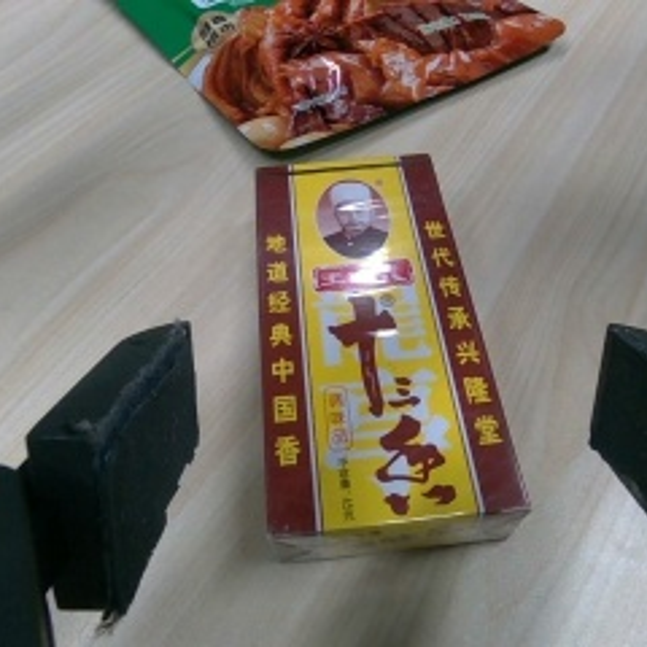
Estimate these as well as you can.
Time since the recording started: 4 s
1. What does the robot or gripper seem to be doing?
Reaching to grasp a box
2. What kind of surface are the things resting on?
A light wood-grain tabletop
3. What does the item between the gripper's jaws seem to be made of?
Cardboard with clear plastic wrap
4. Range to the small box @ (378,351)? In millimetres, please. A rough figure will do. Answer in JSON.
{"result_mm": 151}
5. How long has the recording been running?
The recording has been running for 4 seconds.
6. Looking at the small box @ (378,351), how wide is it? In millimetres, please. A rough figure will do. Answer in JSON.
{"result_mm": 57}
